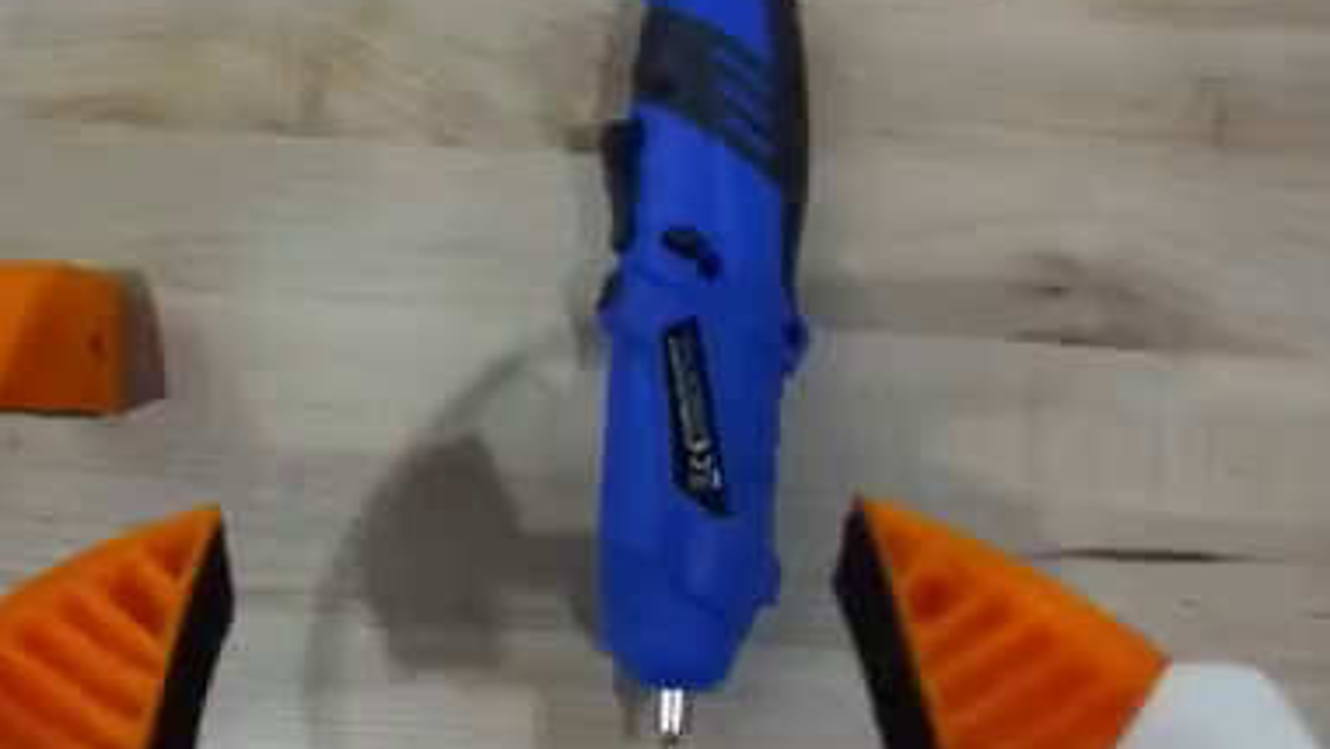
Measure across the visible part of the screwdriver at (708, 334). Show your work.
True size ≈ 5.4 cm
Edge pixels: (603, 334), (806, 334)
Apparent size = 806 - 603 = 203 px
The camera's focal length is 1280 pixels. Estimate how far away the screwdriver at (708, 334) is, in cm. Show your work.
Distance = focal length * true size / apparent size = 1280 * 5.4 / 203 = 34.0 cm
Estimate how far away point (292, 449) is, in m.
0.37
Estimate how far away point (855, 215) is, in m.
0.36
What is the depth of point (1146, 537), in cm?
36.5
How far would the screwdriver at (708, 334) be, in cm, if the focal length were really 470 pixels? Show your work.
Distance = focal length * true size / apparent size = 470 * 5.4 / 203 = 12.5 cm
